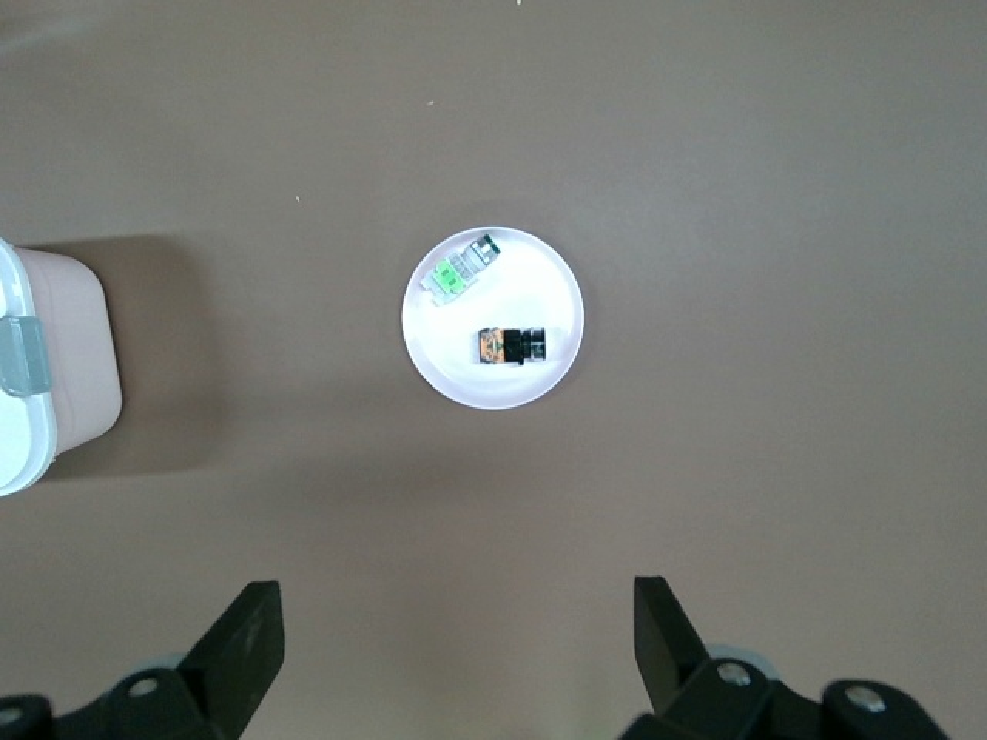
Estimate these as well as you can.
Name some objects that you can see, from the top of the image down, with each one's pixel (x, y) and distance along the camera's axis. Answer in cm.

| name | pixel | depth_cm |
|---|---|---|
| white round plate | [529, 284] | 61.2 |
| white plastic container | [60, 390] | 53.6 |

